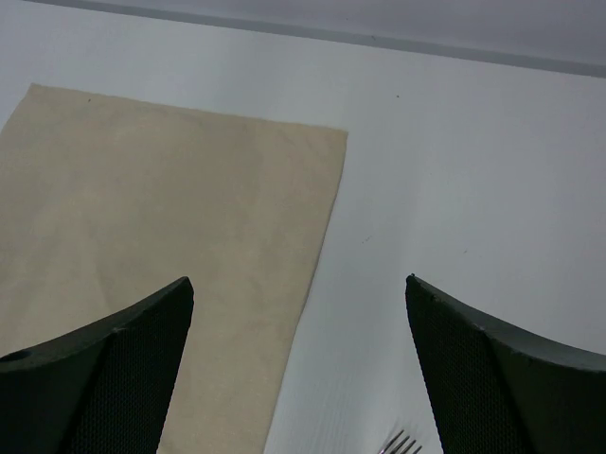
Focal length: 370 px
depth at the point at (487, 382) - 8 centimeters
distance the point at (529, 316) to the point at (487, 382) - 35 centimeters
viewer distance to the point at (529, 316) - 37 centimeters
